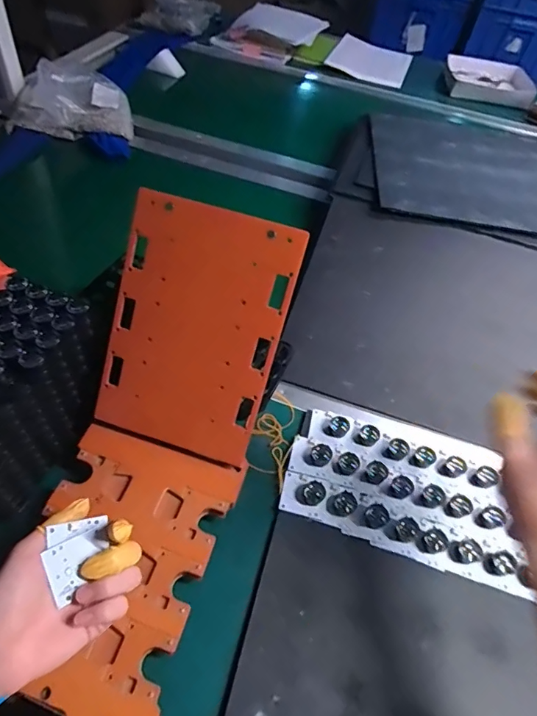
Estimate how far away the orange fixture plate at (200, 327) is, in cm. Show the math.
Edges: (224, 210), (162, 444)
True size ≈ 23.4 cm
Size in the image = √((224 − 162)² + (444 − 210)²) = 242 px
Focal length ≈ 460 px
Depth = focal length × true size ÷ size in the image = 460 × 23.4 ÷ 242 = 44.5 cm
